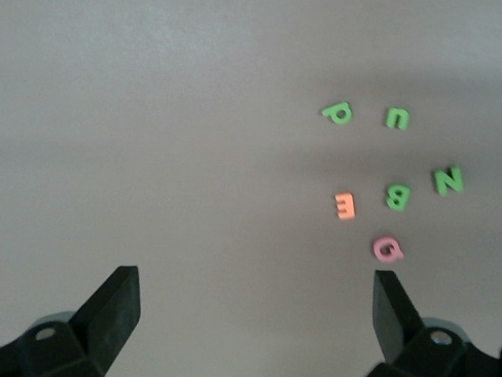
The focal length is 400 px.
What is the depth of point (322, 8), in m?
0.463
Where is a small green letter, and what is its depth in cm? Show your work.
Position in the image: (449, 177)
Endpoints: (434, 183), (461, 178)
Span in the image = √((461 - 434)² + (183 - 178)²) = 27 px
Real span ≈ 3.4 cm
Depth = focal length × real span / span in the image = 400 × 3.4 / 27 = 50.4 cm
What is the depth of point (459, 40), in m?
0.467
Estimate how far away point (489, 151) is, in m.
0.493
